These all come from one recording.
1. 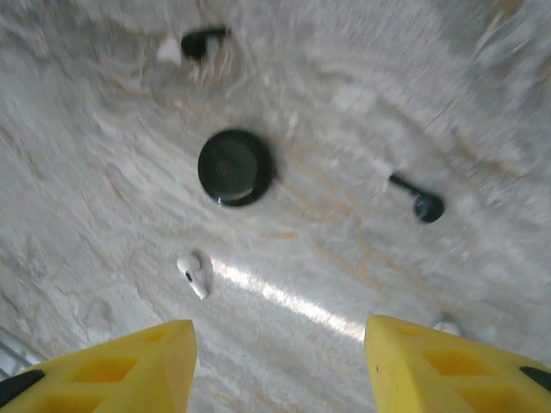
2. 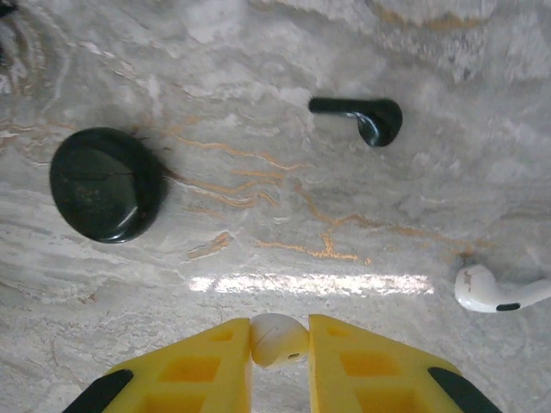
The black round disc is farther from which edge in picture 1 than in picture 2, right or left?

Left

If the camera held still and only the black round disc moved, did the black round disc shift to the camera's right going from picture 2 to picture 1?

Yes

